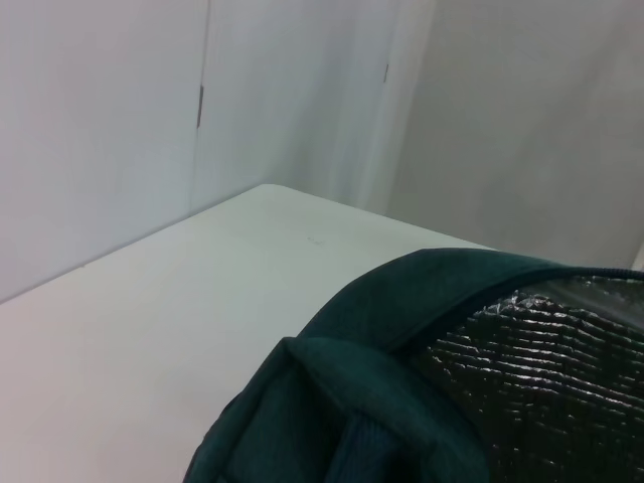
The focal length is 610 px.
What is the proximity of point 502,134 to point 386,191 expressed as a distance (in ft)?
1.04

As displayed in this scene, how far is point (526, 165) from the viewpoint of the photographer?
1.52m

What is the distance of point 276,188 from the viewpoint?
2.741ft

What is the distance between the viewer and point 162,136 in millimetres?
576

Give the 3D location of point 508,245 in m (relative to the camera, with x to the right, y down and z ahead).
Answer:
(0.502, 0.001, 1.597)

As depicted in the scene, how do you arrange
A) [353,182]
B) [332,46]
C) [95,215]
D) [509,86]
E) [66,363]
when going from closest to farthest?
1. [66,363]
2. [95,215]
3. [332,46]
4. [353,182]
5. [509,86]

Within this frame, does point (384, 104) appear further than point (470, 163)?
No

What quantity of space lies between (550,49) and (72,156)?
49.36 inches

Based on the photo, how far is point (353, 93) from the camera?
3.557 ft

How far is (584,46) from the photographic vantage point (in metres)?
1.40

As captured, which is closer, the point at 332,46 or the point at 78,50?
the point at 78,50

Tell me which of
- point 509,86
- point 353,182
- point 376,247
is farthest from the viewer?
point 509,86

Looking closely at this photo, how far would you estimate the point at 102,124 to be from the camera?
1.618ft

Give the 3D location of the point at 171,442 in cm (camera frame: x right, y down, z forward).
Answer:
(-8.6, 11.9, 37.1)

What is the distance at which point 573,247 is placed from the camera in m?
1.55

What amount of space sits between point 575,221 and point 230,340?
1266mm

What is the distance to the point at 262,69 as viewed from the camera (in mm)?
725

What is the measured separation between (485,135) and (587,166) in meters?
0.25

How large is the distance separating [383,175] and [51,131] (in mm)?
1140

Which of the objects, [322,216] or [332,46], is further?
[332,46]

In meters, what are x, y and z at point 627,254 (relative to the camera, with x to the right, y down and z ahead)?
(0.761, 0.023, 1.510)

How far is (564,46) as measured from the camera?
141.1cm

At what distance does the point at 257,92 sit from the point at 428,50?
90.9cm
